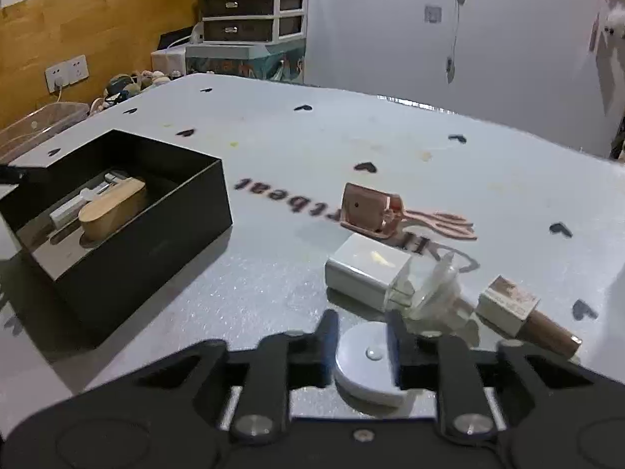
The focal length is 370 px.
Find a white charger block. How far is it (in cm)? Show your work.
Location: (367, 265)
Opposite edges: (331, 256), (391, 282)
Size in pixels = √((391 - 331)² + (282 - 256)²) = 65 px
True size ≈ 4.8 cm
Distance from the camera = focal length · true size / size in pixels = 370 · 4.8 / 65 = 27.3 cm
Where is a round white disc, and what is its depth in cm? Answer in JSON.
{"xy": [369, 379], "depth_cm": 20.2}
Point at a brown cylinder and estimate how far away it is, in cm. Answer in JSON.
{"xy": [551, 332], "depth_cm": 23.1}
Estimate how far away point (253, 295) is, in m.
0.268
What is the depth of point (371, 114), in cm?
57.5
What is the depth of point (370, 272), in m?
0.258
